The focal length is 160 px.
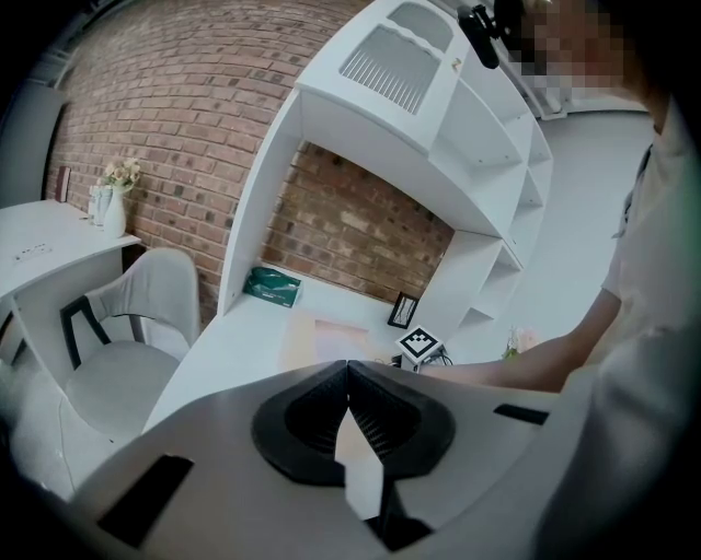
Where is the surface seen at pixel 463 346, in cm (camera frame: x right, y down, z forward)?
(57.6, 32.7, 69.1)

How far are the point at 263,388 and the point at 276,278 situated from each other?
1.502 feet

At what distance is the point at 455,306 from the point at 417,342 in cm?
39.1

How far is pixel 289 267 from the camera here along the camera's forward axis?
2.068ft

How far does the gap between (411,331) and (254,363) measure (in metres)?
0.31

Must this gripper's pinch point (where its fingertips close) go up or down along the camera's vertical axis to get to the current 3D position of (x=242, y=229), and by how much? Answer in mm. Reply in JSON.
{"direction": "up", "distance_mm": 157}

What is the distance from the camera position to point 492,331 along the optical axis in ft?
1.94

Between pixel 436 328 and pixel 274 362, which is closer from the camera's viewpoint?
pixel 274 362

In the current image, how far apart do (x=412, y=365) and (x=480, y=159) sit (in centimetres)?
83.6

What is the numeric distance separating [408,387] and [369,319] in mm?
636

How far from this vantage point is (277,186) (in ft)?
1.35

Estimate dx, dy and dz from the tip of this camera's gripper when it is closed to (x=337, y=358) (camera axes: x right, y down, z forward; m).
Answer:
(-0.033, 0.139, 0.274)

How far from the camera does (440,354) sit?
0.27m

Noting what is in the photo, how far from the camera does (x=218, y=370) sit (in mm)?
219

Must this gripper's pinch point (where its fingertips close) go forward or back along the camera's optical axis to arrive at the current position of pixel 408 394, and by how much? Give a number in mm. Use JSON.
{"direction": "back", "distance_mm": 48}

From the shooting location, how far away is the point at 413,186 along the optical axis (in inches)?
18.18

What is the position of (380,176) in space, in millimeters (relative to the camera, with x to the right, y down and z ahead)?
(111, -356, 503)

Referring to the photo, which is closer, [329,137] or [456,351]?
[329,137]

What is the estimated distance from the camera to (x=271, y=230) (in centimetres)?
56.4

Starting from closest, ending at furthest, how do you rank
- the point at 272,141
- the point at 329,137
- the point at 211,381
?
the point at 211,381, the point at 272,141, the point at 329,137

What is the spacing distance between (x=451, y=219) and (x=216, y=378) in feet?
2.68

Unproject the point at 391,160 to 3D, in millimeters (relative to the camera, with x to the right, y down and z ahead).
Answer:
(114, -317, 369)

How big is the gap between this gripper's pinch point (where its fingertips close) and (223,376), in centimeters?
26.2

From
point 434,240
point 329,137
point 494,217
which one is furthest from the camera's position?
point 434,240

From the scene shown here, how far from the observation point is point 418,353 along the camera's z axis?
0.26m

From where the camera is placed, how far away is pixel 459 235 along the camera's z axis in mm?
614

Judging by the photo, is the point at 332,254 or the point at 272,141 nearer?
the point at 272,141
